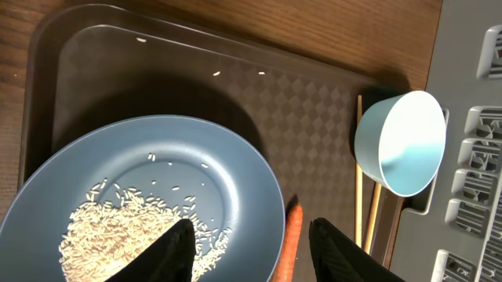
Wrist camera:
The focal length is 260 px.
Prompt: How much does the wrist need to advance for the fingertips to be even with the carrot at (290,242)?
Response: 0.129 m.

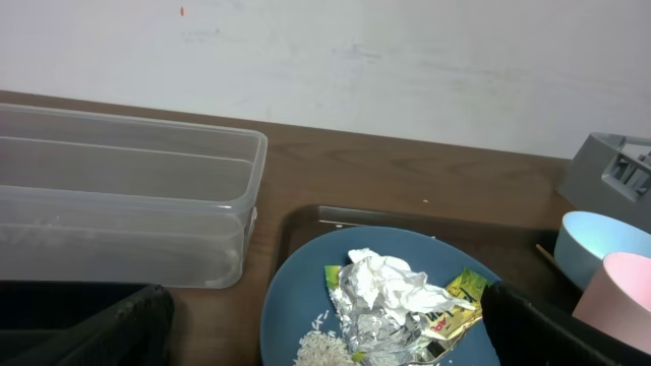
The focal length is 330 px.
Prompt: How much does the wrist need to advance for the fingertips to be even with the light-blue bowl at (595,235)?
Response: 0.249 m.

